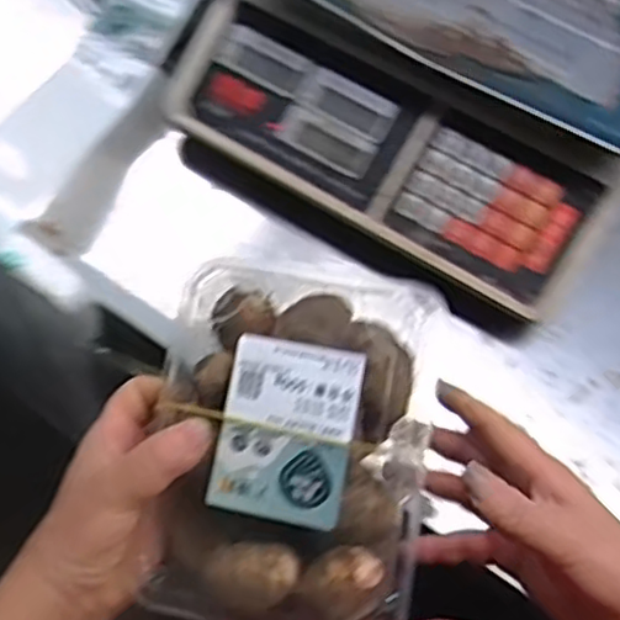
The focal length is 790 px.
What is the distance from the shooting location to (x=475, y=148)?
540mm

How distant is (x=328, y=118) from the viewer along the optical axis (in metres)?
0.554

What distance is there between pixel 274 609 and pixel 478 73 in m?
0.356

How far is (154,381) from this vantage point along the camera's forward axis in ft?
1.341

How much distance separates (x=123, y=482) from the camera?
35.4 cm

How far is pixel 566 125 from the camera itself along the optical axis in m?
0.493

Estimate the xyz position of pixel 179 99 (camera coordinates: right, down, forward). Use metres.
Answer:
(-0.097, -0.156, 0.576)

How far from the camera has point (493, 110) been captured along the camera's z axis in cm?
52.6

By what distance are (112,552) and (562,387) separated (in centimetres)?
33.5

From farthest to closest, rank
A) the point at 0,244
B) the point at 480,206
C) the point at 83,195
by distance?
1. the point at 83,195
2. the point at 480,206
3. the point at 0,244

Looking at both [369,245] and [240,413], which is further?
[369,245]

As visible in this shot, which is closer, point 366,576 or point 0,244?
point 366,576

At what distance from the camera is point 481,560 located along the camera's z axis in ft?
1.366

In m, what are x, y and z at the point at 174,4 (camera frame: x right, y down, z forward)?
(-0.101, -0.226, 0.575)

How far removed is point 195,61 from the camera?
57.3 cm

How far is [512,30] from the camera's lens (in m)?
0.544

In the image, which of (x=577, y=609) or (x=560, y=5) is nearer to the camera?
(x=577, y=609)

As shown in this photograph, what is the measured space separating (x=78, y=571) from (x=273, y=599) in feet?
0.294

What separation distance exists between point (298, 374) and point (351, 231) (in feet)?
0.744

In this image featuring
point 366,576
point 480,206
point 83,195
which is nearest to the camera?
point 366,576

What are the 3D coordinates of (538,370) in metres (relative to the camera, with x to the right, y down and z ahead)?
(0.157, 0.042, 0.559)

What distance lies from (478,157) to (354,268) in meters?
0.116

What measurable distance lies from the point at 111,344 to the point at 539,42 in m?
0.360
